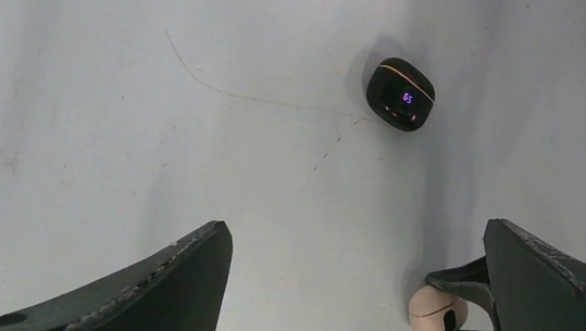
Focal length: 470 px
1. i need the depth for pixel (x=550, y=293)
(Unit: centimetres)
9.1 centimetres.
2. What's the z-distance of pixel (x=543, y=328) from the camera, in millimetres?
94 millimetres.
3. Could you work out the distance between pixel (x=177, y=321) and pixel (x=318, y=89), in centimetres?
24.0 centimetres.
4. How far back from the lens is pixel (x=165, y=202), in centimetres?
29.4 centimetres.
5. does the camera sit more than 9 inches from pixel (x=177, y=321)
No.
